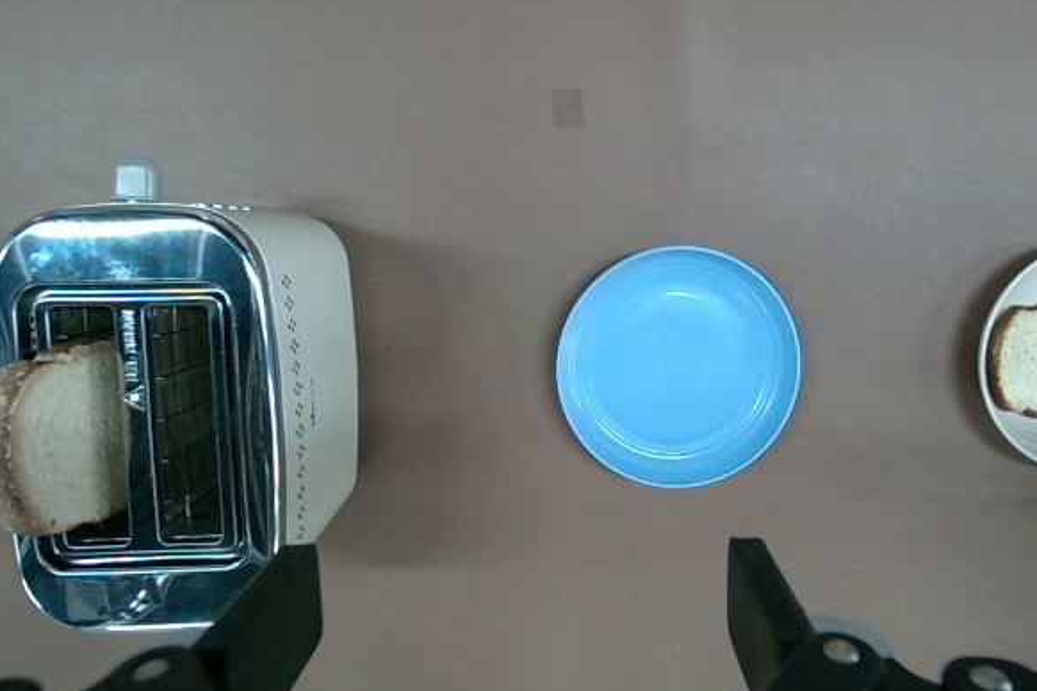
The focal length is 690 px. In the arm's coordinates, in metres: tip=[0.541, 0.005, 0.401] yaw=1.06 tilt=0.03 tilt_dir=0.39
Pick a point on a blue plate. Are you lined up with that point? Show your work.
Blue plate: at (681, 365)
Where the gripper would land: (547, 318)
Error right in the picture ≈ 0.111 m
Error up in the picture ≈ -0.042 m
Picture right, in the arm's axes = (cos(yaw), sin(yaw)) = (cos(1.06), sin(1.06)) = (0.489, 0.872)
Picture up, in the arm's axes = (-sin(yaw), cos(yaw)) = (-0.872, 0.489)
Move = error right × picture right + error up × picture up = 0.111 × (0.489, 0.872) + (-0.042) × (-0.872, 0.489) = (0.091, 0.076) m
Goal = tip + move = (0.541, 0.005) + (0.091, 0.076) = (0.632, 0.081) m
Distance to move = √(0.091² + 0.076²) = 0.119 m
Lined up (within 0.02 m)? 0.119 ≥ 0.02, so no
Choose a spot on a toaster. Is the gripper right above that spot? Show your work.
Toaster: at (309, 376)
Where the gripper would land: (547, 318)
Error right in the picture ≈ -0.151 m
Error up in the picture ≈ -0.016 m
Picture right, in the arm's axes = (cos(yaw), sin(yaw)) = (cos(1.06), sin(1.06)) = (0.489, 0.872)
Picture up, in the arm's axes = (-sin(yaw), cos(yaw)) = (-0.872, 0.489)
Move = error right × picture right + error up × picture up = -0.151 × (0.489, 0.872) + (-0.016) × (-0.872, 0.489) = (-0.060, -0.139) m
Goal = tip + move = (0.541, 0.005) + (-0.060, -0.139) = (0.481, -0.134) m
Distance to move = √((-0.060)² + (-0.139)²) = 0.151 m
Lined up (within 0.02 m)? 0.151 ≥ 0.02, so no
